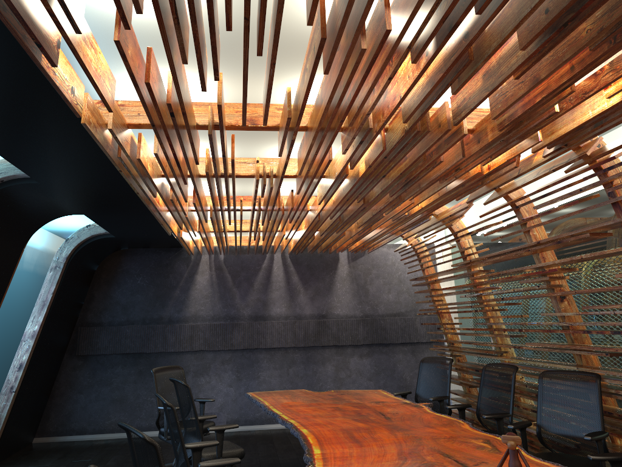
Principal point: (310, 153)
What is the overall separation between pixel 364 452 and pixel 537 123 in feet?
8.48

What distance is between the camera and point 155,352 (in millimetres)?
9109

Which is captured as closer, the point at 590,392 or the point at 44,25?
the point at 44,25

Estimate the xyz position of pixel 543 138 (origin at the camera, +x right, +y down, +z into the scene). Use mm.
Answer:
(1766, -115, 4039)

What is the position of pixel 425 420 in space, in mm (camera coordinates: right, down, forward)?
(1051, 2449, 4891)

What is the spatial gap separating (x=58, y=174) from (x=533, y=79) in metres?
3.96

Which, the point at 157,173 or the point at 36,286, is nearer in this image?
the point at 157,173

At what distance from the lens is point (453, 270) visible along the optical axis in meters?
7.05

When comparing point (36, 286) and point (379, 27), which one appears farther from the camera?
point (36, 286)

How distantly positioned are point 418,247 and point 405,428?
423 cm

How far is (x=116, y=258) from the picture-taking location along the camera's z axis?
9507 mm

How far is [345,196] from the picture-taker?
5339mm

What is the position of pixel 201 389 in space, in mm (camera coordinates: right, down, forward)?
(-1861, 4001, 9043)

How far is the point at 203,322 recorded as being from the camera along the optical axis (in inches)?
369

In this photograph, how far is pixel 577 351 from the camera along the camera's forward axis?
480cm

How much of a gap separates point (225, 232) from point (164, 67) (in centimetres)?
380

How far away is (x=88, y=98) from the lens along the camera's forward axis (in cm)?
333

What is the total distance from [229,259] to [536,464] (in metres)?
7.05

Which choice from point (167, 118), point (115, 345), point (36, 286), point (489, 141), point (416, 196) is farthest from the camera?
point (36, 286)

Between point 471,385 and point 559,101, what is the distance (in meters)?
5.65

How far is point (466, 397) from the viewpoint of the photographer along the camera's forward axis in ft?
24.7

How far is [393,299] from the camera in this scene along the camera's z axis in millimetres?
9920

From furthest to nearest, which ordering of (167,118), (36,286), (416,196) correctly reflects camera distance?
1. (36,286)
2. (416,196)
3. (167,118)
